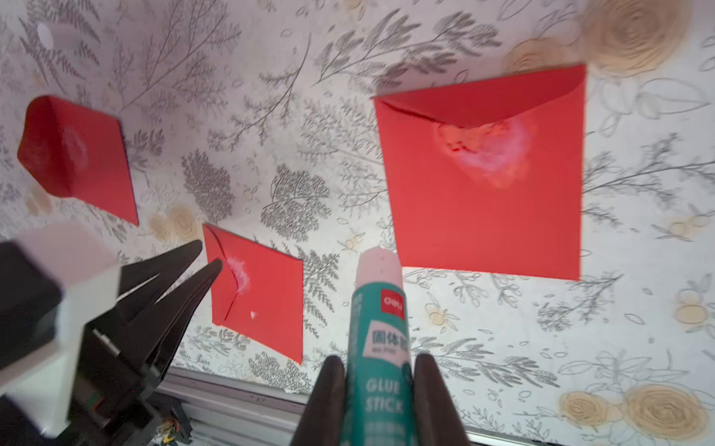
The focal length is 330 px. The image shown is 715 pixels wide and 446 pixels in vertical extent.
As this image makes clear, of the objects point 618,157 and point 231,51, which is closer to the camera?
point 618,157

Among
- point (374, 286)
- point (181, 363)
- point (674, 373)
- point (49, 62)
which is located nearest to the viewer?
point (374, 286)

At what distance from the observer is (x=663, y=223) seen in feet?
0.540

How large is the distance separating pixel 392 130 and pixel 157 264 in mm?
164

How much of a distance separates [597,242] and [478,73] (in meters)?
0.114

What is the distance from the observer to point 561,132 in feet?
0.542

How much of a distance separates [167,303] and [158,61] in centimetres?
18.8

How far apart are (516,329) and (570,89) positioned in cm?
15.2

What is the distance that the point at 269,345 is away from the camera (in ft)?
1.151

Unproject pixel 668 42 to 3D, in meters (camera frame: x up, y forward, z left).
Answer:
(0.077, 0.134, -0.143)

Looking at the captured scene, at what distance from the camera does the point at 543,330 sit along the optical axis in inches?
8.63

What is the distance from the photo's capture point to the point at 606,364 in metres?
0.209

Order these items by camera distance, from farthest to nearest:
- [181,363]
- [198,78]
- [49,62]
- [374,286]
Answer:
[181,363], [49,62], [198,78], [374,286]

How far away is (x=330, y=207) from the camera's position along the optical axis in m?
0.252

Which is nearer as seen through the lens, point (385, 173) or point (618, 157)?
point (618, 157)

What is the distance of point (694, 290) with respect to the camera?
0.171 meters

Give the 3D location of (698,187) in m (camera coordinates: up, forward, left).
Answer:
(0.016, 0.152, -0.171)

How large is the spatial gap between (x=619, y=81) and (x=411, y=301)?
0.185 meters

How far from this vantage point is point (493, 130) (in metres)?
0.178

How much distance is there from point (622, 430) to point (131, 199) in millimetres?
471

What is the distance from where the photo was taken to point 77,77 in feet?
1.057

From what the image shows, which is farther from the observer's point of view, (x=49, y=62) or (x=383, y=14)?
(x=49, y=62)

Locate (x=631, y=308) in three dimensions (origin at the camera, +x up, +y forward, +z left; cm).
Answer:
(-4.7, 18.9, -16.4)
